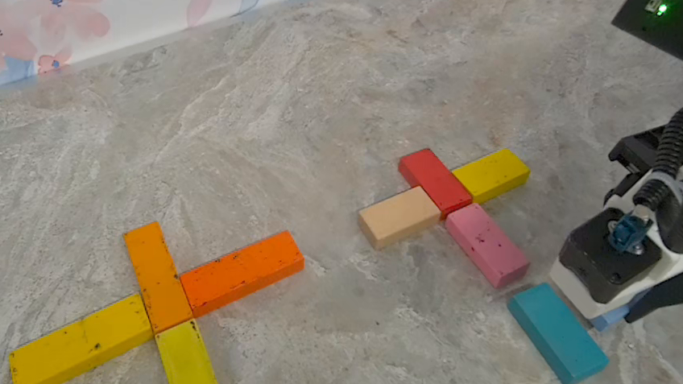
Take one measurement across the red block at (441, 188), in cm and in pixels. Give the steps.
Actual span ≈ 6.0 cm
Opposite edges: (409, 155), (459, 207)
Apparent span = √((459 - 409)² + (207 - 155)²) = 72 px
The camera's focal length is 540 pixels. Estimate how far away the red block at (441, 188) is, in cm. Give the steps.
Depth = focal length × actual span / apparent span = 540 × 6.0 / 72 = 45.0 cm
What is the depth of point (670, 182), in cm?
29.2
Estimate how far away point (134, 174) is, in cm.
48.2
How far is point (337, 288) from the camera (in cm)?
39.9
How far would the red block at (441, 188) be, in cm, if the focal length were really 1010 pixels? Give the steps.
Depth = focal length × actual span / apparent span = 1010 × 6.0 / 72 = 84.2 cm
